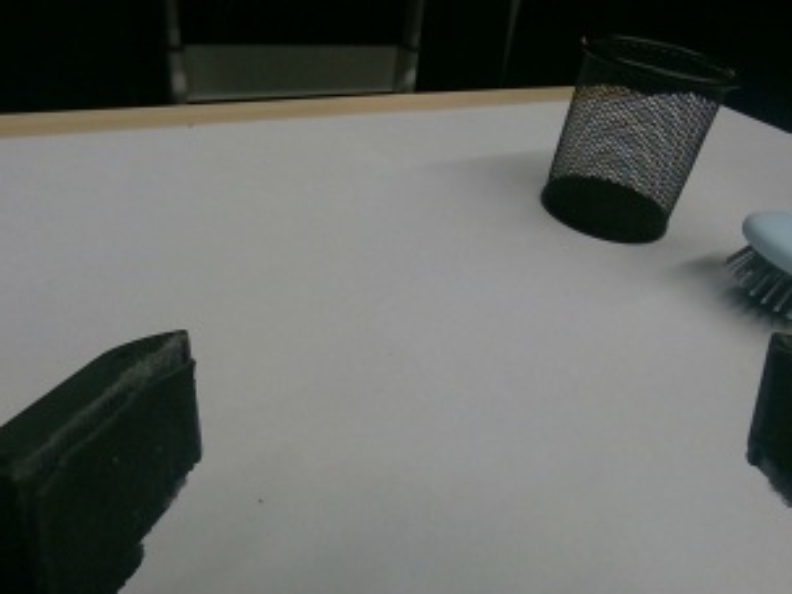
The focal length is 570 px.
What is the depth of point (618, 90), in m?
0.305
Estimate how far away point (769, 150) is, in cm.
55.2
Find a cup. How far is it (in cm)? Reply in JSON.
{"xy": [652, 87], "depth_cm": 29.5}
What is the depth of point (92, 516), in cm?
6.1
